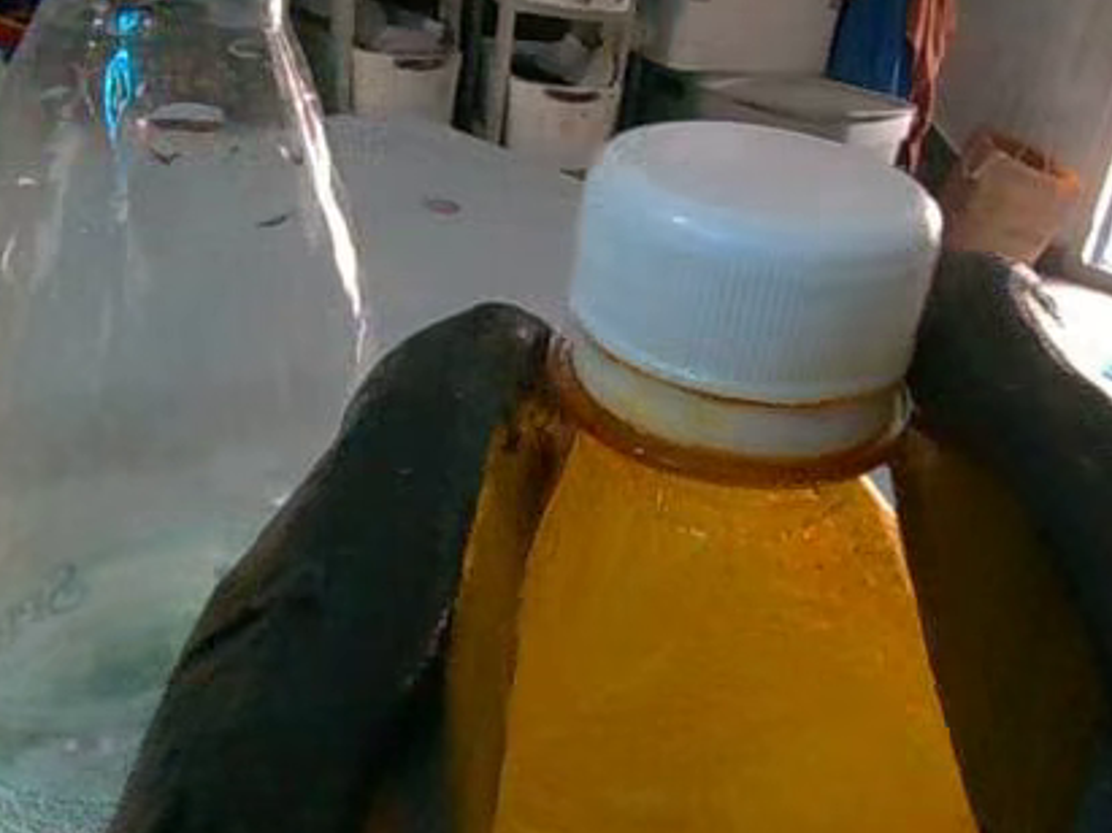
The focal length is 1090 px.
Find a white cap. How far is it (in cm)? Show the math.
Position in the image: (750, 260)
Endpoints: (580, 229), (925, 298)
Apparent size = sqrt((925 - 580)**2 + (298 - 229)**2) = 352 px
Actual size ~ 2.6 cm
Distance = focal length * actual size / apparent size = 1090 * 2.6 / 352 = 8.1 cm
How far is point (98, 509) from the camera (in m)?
0.14
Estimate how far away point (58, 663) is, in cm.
14.7
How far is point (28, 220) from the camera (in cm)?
13.1
